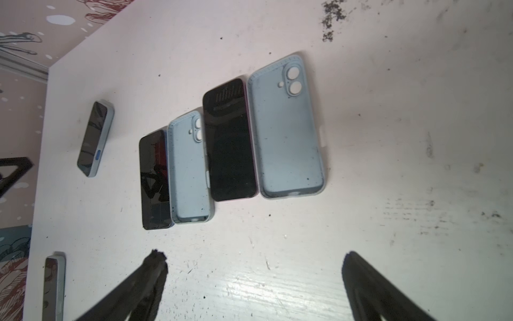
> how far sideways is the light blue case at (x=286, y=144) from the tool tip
right 3.8 centimetres
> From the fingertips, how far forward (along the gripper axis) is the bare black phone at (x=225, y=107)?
18.8 centimetres
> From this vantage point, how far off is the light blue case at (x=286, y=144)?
21.3 centimetres
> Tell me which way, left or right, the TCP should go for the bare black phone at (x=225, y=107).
left
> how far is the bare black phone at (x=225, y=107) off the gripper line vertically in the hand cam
up 3.4 centimetres
